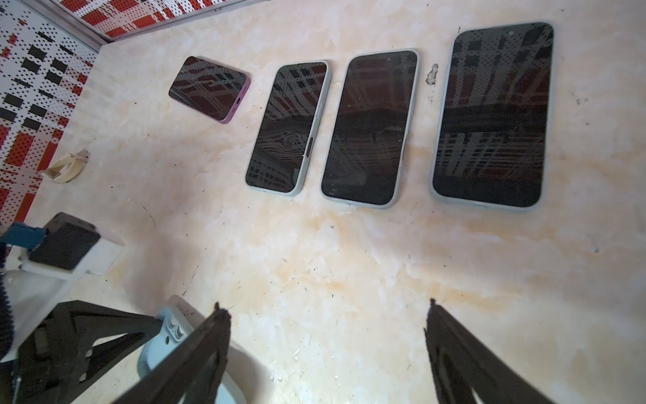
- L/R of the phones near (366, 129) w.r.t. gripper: Right.
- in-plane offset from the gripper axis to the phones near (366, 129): Right by 4 cm; up by 4 cm.
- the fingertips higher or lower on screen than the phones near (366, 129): Lower.
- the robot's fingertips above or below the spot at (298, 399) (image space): Above.
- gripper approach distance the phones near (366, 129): 16 cm.
